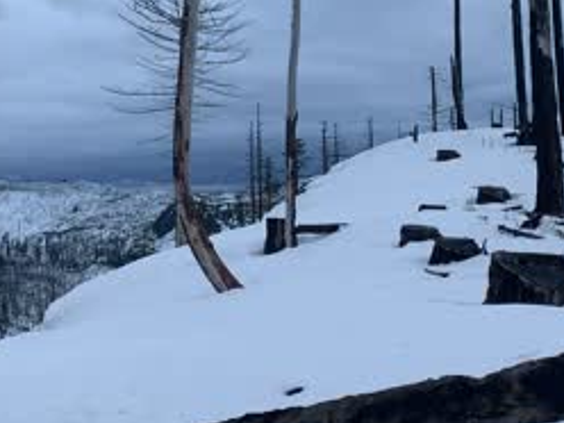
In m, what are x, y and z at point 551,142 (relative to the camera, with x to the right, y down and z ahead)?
(4.95, -1.29, 16.94)

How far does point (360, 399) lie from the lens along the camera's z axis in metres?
5.34

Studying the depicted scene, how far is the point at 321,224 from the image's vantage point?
19413 millimetres

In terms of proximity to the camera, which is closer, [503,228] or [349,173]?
[503,228]

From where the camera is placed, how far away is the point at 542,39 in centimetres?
1706

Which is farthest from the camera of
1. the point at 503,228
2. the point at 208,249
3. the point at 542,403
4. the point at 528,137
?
the point at 528,137

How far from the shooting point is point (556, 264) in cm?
1020

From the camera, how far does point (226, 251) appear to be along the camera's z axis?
19131mm

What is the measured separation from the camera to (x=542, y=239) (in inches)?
619

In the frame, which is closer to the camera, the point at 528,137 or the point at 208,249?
the point at 208,249

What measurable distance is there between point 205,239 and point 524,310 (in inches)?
252

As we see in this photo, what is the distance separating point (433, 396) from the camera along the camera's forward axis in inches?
204

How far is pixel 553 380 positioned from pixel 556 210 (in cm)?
1261

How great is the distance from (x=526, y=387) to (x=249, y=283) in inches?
365

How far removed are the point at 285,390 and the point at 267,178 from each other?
201ft

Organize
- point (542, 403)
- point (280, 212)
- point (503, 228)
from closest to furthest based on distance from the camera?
point (542, 403)
point (503, 228)
point (280, 212)

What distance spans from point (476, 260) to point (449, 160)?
18.6 meters

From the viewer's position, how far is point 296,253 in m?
16.6

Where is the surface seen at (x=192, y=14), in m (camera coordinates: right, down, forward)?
(-1.26, -2.75, 12.69)

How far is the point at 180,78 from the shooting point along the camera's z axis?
13037 mm

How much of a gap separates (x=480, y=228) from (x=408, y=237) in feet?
7.38

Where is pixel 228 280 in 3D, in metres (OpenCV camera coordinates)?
(-0.78, 1.00, 13.55)
